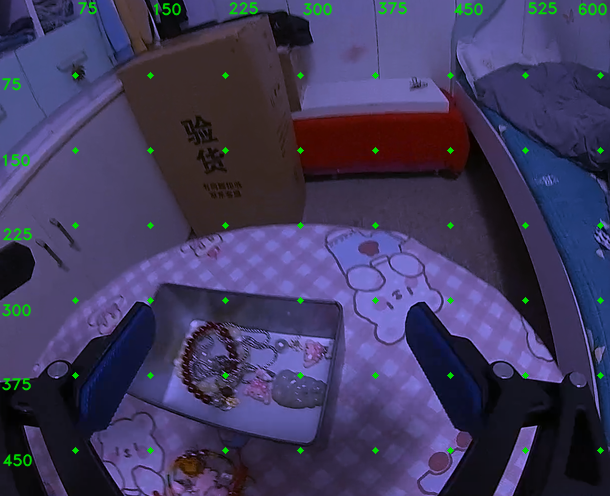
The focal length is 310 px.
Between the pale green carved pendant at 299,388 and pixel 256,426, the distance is 1.8 inches.
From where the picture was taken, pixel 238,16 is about 43.7 inches away.
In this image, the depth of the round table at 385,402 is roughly 8.2 inches.
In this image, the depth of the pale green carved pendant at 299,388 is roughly 8.8 inches.
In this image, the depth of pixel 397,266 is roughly 10.8 inches.
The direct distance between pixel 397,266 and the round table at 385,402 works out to 4.8 inches.
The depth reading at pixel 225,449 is 7.8 inches.
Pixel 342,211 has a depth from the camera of 51.9 inches.
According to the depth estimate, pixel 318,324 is 8.9 inches from the camera.
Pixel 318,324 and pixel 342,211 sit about 44.3 inches from each other.
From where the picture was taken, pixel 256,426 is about 8.2 inches away.
